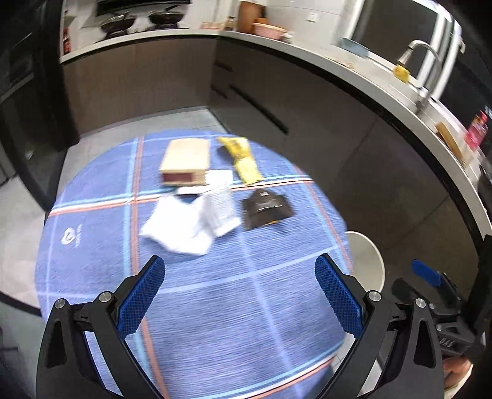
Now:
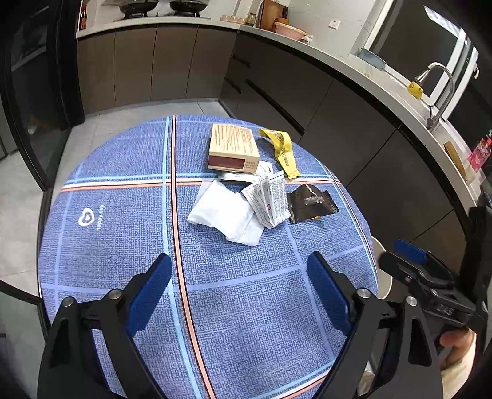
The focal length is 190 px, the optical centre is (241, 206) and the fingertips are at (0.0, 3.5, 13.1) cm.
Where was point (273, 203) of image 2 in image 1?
[216, 213]
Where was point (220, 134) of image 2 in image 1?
[175, 150]
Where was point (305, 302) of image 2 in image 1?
[256, 310]
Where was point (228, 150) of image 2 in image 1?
[178, 166]
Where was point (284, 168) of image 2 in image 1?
[242, 175]
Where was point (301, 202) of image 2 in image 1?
[256, 208]
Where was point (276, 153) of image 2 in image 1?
[235, 160]
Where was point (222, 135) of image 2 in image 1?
[176, 151]
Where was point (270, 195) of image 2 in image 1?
[212, 206]
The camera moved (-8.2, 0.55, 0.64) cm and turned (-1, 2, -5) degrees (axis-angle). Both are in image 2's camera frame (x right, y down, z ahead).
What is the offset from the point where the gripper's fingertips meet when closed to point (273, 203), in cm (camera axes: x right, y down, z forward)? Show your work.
In image 1: (216, 213)
Lens distortion: small
Without the rotation = (216, 213) rotated by (1, -2, 5) degrees = (209, 207)
Parallax in x = 209 - 273 = -64 px
Pixels from centre = 209 - 241 = -32 px
Depth = (focal length * move right - pixels from centre * move ahead) / parallax = (190 * (-8.2) - (-32) * 0.64) / (-64) = (-1558 - (-20.48)) / (-64) = -1537.52 / (-64) = 24.0 cm
Right of the camera = (x - centre x) * depth / focal length = (273 - 241) * 24.0 / 190 = 4.0 cm
Down from the camera = (y - centre y) * depth / focal length = (203 - 206) * 24.0 / 190 = -0.4 cm
From the fingertips = (right, down, depth) - fingertips = (4.0, -0.4, 24.0) - (0.0, 3.5, 13.1) = (4.0, -3.9, 10.9) cm
Between the fingers? no
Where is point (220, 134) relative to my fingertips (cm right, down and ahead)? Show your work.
In image 1: (175, 150)
Lens distortion: too large to triangulate
Depth ≈ 29.3 cm
Right of the camera ≈ -3.4 cm
Down from the camera ≈ -11.7 cm
From the fingertips = (right, down, depth) - fingertips = (-3.4, -11.7, 29.3) - (0.0, 3.5, 13.1) = (-3.4, -15.2, 16.2) cm
Between the fingers? no
